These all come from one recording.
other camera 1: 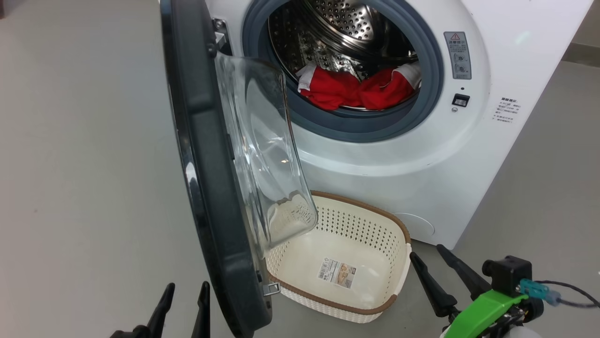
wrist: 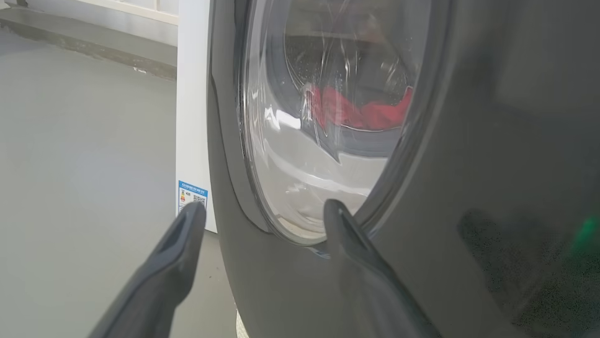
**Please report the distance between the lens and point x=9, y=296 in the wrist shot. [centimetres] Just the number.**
42.1

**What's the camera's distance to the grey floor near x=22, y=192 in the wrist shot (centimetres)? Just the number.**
57.3

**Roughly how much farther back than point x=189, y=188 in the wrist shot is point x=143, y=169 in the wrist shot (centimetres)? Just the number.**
17.8

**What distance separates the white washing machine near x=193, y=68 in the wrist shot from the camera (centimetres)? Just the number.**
45.6

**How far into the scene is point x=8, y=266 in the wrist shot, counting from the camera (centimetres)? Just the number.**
45.4

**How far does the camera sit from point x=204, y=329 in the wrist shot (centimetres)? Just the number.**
50.5

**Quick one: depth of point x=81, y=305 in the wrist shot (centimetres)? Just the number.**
45.7

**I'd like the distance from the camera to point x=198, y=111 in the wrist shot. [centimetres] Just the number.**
48.9

